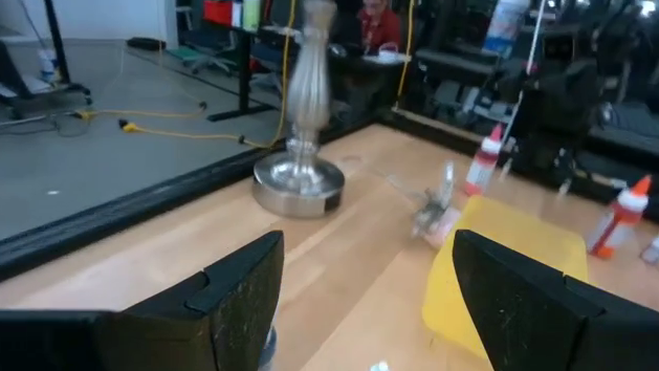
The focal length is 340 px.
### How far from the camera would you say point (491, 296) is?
3.0 inches.

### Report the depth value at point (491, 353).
3.1 inches.

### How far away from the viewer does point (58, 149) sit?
68.2 inches.

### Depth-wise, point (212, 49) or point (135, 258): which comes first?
Point (135, 258).

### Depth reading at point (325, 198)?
16.7 inches.

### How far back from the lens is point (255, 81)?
117.8 inches.

